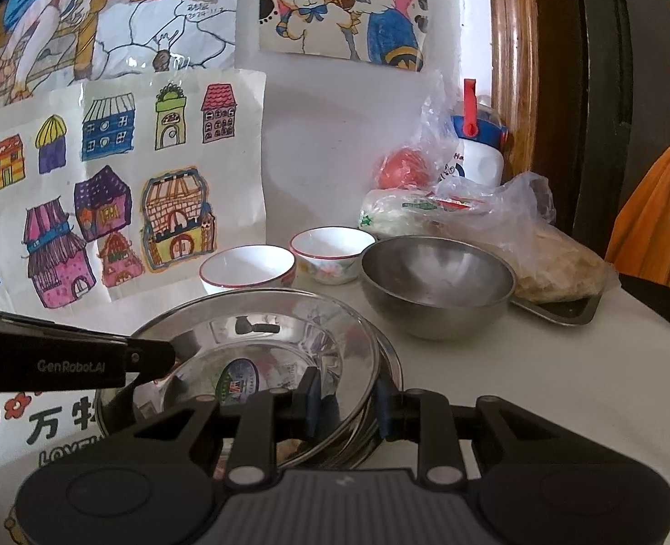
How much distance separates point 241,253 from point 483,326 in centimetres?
23.4

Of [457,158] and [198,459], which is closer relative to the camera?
[198,459]

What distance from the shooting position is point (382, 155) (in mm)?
449

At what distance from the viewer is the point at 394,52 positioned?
1.292 ft

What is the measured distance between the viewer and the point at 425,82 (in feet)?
1.44

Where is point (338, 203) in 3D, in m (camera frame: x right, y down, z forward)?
(0.005, -0.091, 0.440)

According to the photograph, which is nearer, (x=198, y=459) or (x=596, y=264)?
(x=198, y=459)

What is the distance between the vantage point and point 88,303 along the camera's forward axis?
294 mm

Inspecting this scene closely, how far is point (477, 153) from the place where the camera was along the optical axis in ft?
1.31

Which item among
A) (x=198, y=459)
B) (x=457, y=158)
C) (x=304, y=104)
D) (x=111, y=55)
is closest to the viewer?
(x=198, y=459)

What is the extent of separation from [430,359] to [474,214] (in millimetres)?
176

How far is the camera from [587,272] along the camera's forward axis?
0.862 ft

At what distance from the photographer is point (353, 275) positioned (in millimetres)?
328

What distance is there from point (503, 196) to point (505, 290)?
159mm

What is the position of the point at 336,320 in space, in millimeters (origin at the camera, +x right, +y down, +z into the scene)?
(1, 26, 183)

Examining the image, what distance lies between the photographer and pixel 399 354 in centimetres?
23.9

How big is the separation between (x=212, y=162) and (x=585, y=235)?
0.70m

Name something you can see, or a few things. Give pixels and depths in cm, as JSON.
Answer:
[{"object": "steel bowl", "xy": [433, 275], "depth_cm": 28.4}, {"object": "metal tray", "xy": [565, 310], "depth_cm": 26.1}, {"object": "shiny steel plate", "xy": [260, 339], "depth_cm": 20.1}, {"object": "white bottle", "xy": [476, 157], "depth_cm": 40.1}]
